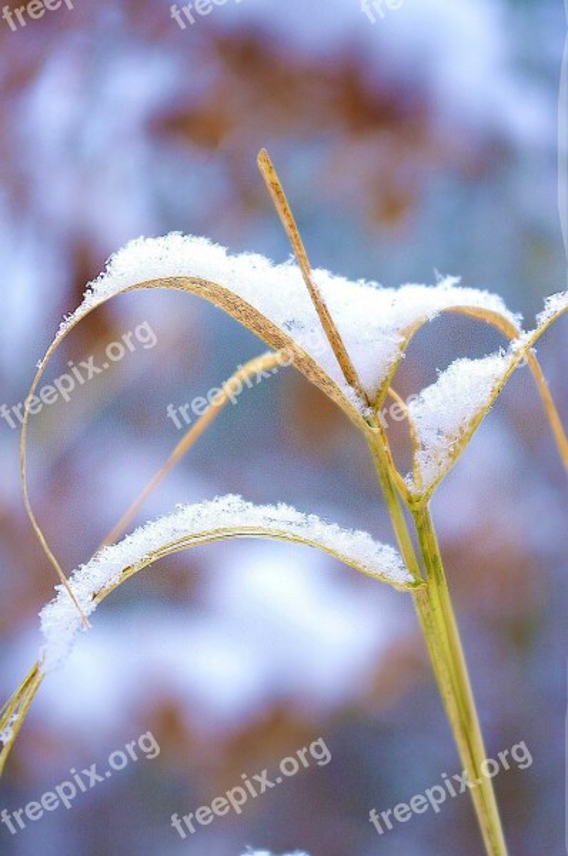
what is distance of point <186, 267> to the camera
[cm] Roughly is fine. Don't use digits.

Eighteen centimetres.

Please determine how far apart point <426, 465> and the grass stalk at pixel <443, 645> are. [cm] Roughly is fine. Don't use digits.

Three centimetres.

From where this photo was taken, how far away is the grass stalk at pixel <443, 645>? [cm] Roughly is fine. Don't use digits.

Nineteen centimetres.

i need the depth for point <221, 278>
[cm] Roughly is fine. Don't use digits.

Eighteen centimetres.

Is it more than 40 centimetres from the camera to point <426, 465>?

No.

